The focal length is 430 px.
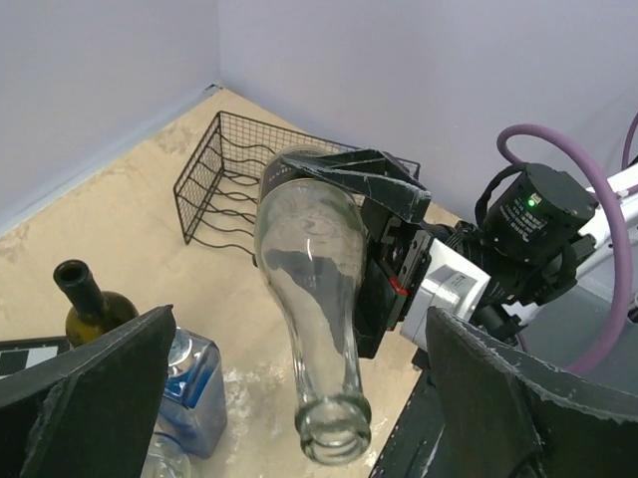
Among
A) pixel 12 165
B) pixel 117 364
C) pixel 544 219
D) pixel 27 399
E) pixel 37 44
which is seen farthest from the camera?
pixel 12 165

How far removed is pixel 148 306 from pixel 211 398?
303 mm

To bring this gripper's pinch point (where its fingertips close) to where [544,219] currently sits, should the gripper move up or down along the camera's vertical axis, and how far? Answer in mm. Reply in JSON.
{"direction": "up", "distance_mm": 39}

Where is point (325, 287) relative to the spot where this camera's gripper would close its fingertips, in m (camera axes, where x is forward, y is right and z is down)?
(0.086, 0.010, 0.001)

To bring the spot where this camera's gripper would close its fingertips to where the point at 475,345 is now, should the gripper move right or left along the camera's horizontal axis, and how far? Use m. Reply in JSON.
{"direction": "right", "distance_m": 0.045}

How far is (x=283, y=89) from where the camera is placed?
3.203ft

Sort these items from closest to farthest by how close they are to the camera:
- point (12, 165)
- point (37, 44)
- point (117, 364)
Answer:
point (117, 364), point (37, 44), point (12, 165)

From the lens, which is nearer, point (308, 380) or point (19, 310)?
point (308, 380)

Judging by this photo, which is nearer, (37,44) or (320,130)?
(37,44)

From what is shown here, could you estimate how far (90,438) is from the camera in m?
0.092

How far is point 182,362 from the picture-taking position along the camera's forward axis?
34.9cm

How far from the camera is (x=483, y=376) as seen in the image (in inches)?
3.74

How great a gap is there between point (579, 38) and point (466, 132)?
23.2cm

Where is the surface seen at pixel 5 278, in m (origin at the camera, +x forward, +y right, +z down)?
(0.679, -0.499, 0.063)

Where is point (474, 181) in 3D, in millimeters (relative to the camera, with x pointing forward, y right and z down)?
(855, 311, -115)

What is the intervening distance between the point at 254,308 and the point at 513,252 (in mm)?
476

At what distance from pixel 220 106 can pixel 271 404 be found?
68.6 cm

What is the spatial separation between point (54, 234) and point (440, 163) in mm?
731

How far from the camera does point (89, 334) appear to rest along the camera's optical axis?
17.47 inches

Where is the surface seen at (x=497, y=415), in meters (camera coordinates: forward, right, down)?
(0.088, 0.037, 0.037)

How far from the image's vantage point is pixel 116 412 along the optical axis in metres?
0.104

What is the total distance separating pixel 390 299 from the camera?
11.86 inches

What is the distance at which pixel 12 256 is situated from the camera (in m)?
0.704

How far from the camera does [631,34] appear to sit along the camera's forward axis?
0.573 metres

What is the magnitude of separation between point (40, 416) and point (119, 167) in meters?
0.861

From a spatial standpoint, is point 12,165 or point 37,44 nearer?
point 37,44

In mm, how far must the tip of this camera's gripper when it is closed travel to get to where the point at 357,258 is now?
129
